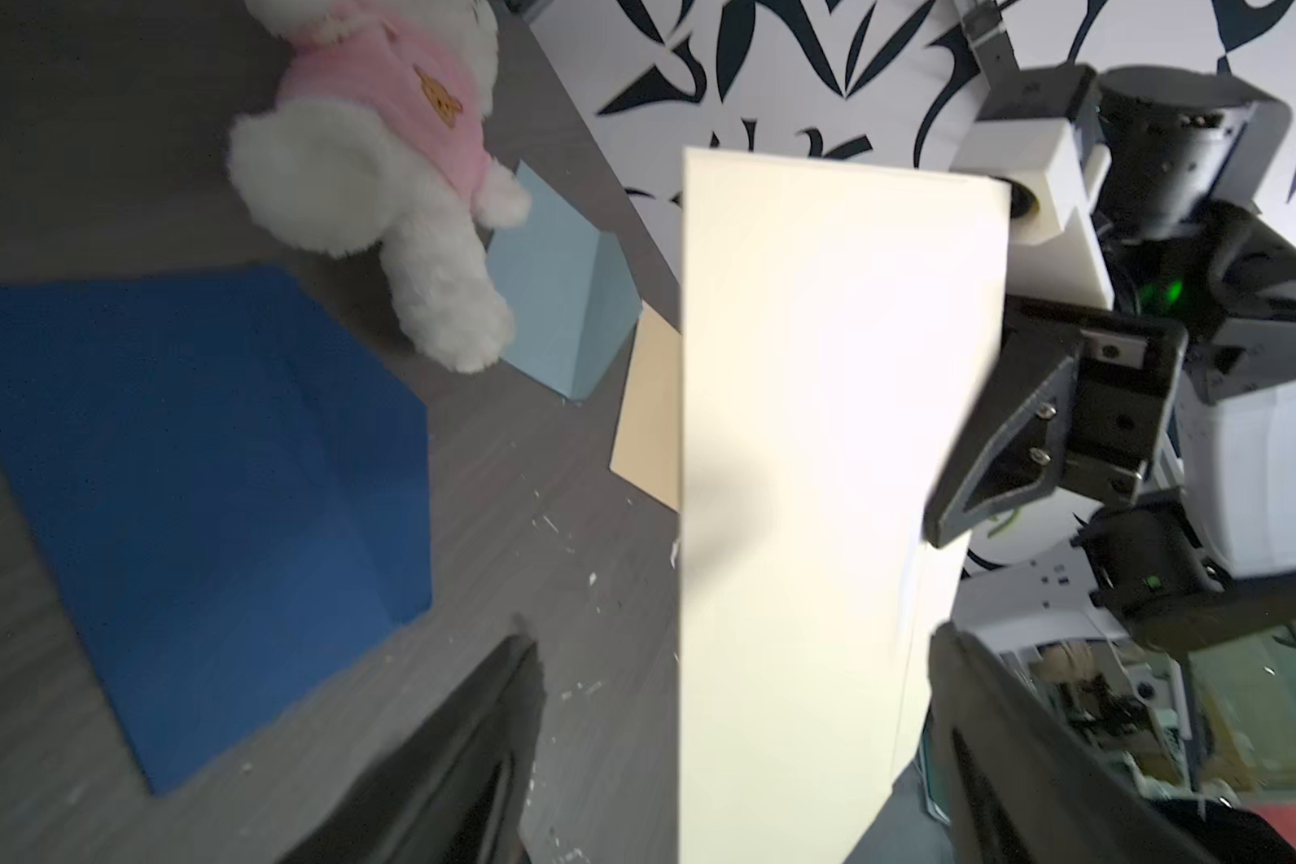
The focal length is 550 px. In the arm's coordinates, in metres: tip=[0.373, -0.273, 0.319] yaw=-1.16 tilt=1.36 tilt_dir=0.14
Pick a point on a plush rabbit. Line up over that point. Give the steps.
Plush rabbit: pixel (373, 141)
Going straight down, the gripper lands at: (169, 809)
Gap right in the image ~ -0.092 m, ignoring height (the point only appears right of the landing spot because of the viewpoint)
Gap up in the image ~ 0.250 m
Image right, in the arm's axes = (cos(yaw), sin(yaw)) = (cos(-1.16), sin(-1.16)) = (0.399, -0.917)
Image up, in the arm's axes = (-sin(yaw), cos(yaw)) = (0.917, 0.399)
Move = gap right * image right + gap up * image up = -0.092 * (0.399, -0.917) + 0.250 * (0.917, 0.399) = (0.193, 0.184) m
New position = tip + move = (0.373, -0.273) + (0.193, 0.184) = (0.566, -0.089) m
Length of the move = sqrt(0.193**2 + 0.184**2) = 0.267 m
Already lined up (within 0.02 m)? 0.267 >= 0.02, so no
